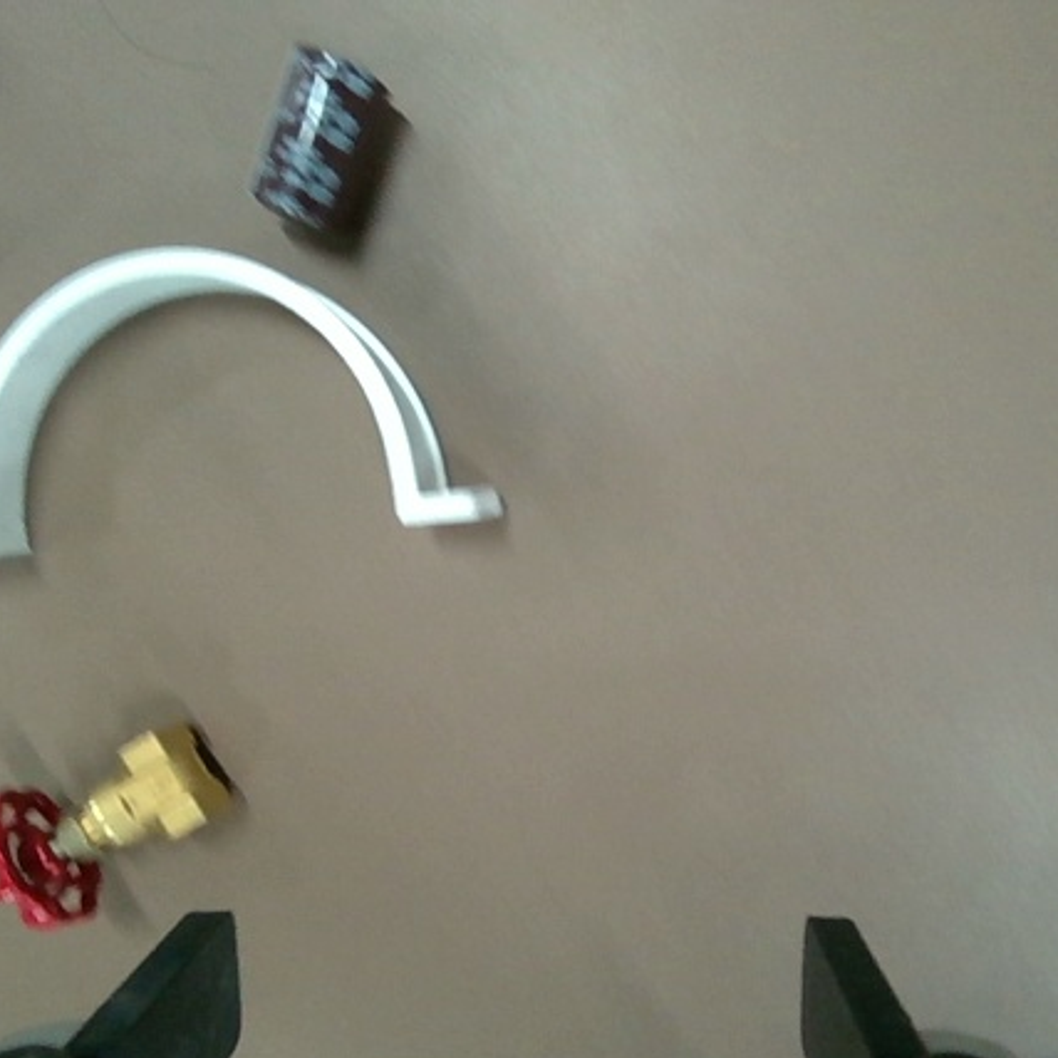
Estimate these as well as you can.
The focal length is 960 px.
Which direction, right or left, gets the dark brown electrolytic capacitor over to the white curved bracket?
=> Left.
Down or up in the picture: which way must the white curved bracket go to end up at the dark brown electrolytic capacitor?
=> Up.
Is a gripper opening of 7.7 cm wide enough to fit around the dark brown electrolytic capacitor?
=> Yes.
